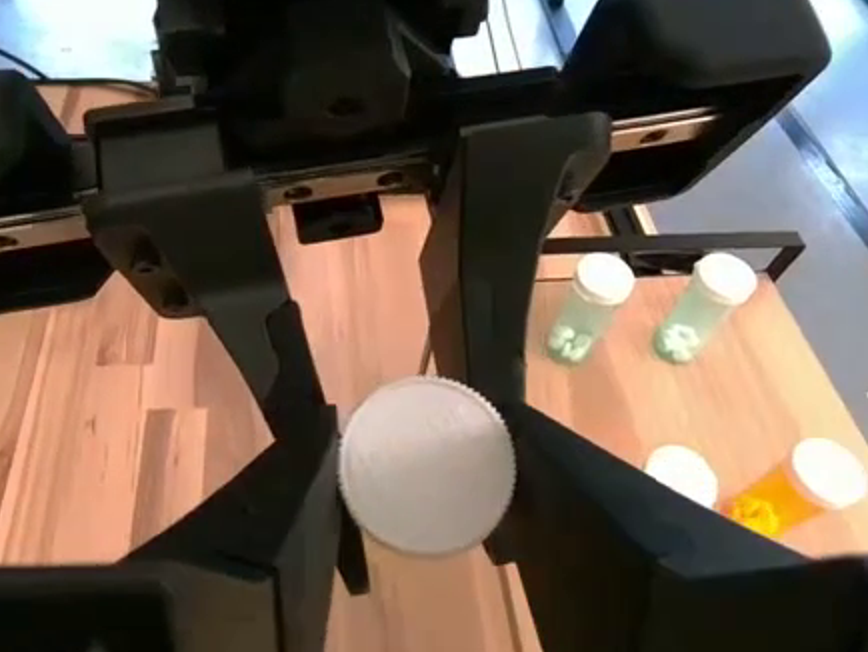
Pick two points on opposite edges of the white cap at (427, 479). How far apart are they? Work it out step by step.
Actual size ≈ 2.6 cm
Opposite edges: (427, 377), (427, 555)
Size in the image = 555 - 377 = 178 px
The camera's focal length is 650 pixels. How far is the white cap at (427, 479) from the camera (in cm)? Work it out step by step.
Distance from the camera = focal length × actual size / size in the image = 650 × 2.6 / 178 = 9.5 cm
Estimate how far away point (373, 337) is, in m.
0.528
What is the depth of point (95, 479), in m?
0.445
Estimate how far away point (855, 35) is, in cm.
255.5
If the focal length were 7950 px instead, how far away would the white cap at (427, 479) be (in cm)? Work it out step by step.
Distance from the camera = focal length × actual size / size in the image = 7950 × 2.6 / 178 = 116.1 cm
